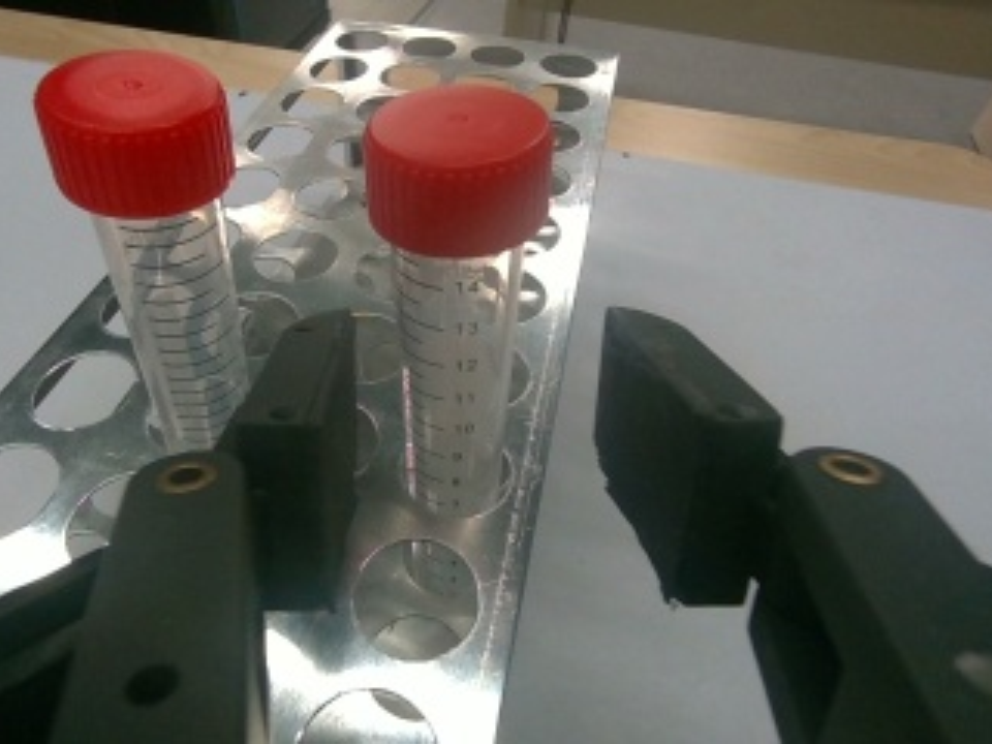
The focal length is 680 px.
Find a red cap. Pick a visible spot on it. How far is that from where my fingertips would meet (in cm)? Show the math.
Where the fingertips would meet: pixel (483, 411), depth: about 11.2 cm
Red cap: pixel (128, 103), depth: about 7.5 cm
Ahead = object depth - fingertip depth = 7.5 - 11.2 = -3.7 cm
Right of the fingertips: about -4.2 cm
Down from the fingertips: about -3.6 cm
Straight-line distance = sqrt(ahead^2 + right^2 + down^2) = sqrt((-3.7)^2 + (-4.2)^2 + (-3.6)^2) = 6.7 cm
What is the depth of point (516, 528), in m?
0.108
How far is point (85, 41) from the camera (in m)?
0.445
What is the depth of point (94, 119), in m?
0.073
